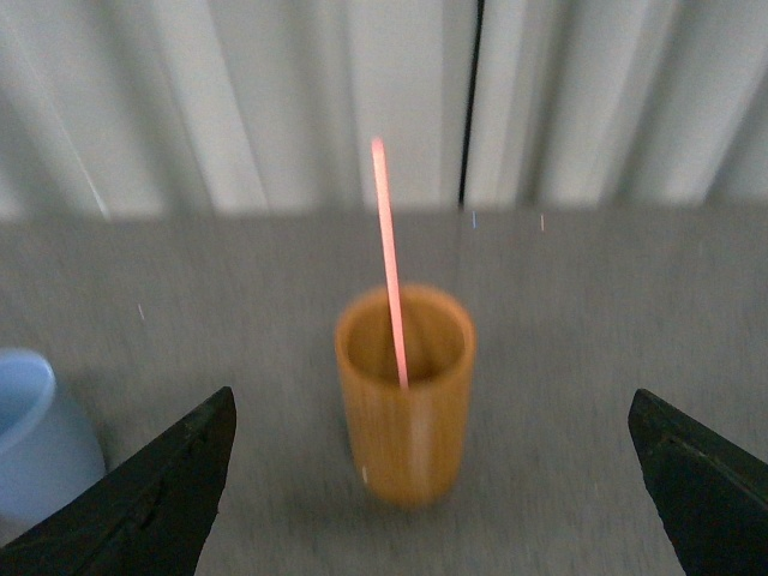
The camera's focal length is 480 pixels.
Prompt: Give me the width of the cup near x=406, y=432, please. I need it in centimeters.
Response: Approx. 7.2 centimeters

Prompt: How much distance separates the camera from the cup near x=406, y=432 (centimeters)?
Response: Approx. 26.4 centimeters

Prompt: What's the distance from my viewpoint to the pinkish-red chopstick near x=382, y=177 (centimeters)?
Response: Approx. 27.2 centimeters

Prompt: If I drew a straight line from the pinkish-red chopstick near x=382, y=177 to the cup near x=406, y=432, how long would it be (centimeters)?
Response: Approx. 14.4 centimeters

